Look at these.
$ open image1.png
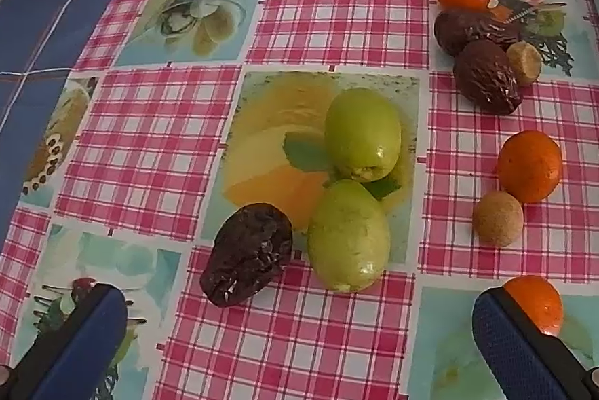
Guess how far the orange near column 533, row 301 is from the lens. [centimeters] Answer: 15.1 cm.
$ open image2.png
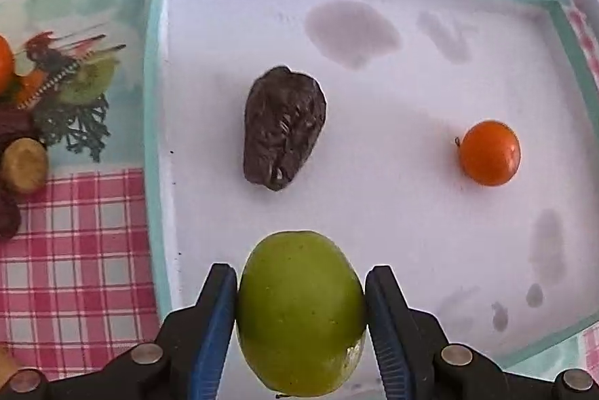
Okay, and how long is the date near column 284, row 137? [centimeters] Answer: 5.6 cm.
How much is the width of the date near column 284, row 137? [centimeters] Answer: 3.5 cm.
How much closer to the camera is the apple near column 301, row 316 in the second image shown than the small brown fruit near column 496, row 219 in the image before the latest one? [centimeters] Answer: 7.8 cm.
